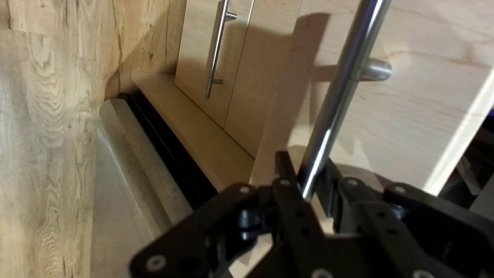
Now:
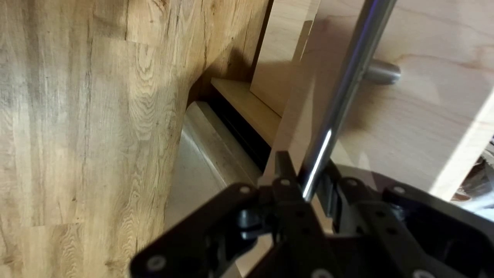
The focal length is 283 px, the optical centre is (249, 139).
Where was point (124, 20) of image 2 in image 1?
[5, 5]
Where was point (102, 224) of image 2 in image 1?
[14, 248]
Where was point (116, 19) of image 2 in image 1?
out of view
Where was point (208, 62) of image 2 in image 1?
[124, 54]
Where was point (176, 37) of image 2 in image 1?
[80, 25]
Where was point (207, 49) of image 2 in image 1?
[120, 38]
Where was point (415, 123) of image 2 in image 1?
moved
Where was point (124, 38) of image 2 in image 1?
[8, 27]
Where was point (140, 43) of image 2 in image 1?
[31, 32]
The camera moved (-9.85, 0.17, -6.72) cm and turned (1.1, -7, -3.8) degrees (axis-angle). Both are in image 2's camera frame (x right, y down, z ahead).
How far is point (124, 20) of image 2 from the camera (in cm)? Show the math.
In image 1: (5, 5)
Lens distortion: small
Corrected for the turn = (5, 5) rotated by (-1.1, 7, 3.8) degrees = (70, 10)
Shift in x = 70 − 124 = -54 px
Pixels from centre = 70 − 249 = -179 px
Depth = (focal length × move right − pixels from centre × move ahead) / shift = (283 × (-9.85) − (-179) × (-6.72)) / (-54) = (-2787.55 − 1202.88) / (-54) = -3990.43 / (-54) = 73.9 cm
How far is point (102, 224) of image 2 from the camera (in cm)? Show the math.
In image 1: (14, 248)
Lens distortion: small
Corrected for the turn = (14, 248) rotated by (-1.1, 7, 3.8) degrees = (60, 231)
Shift in x = 60 − 102 = -42 px
Pixels from centre = 60 − 249 = -189 px
Depth = (focal length × move right − pixels from centre × move ahead) / shift = (283 × (-9.85) − (-189) × (-6.72)) / (-42) = (-2787.55 − 1270.08) / (-42) = -4057.63 / (-42) = 96.6 cm
